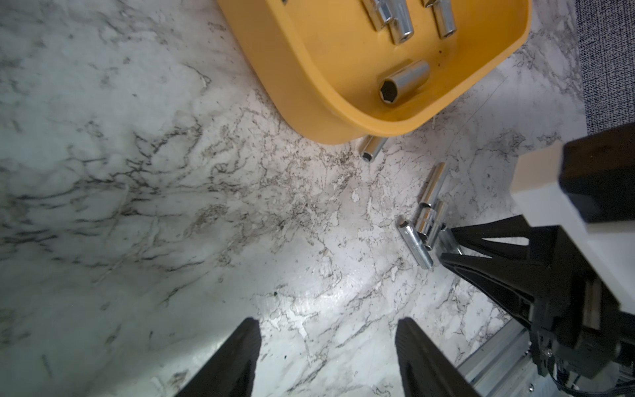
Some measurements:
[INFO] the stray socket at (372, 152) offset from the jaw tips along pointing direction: 0.101m.
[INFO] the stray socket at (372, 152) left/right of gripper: Right.
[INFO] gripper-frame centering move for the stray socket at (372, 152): Right: 0.037m, then up: 0.045m.
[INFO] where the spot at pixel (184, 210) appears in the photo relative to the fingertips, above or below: Above.
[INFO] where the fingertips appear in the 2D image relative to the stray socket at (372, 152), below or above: Below.
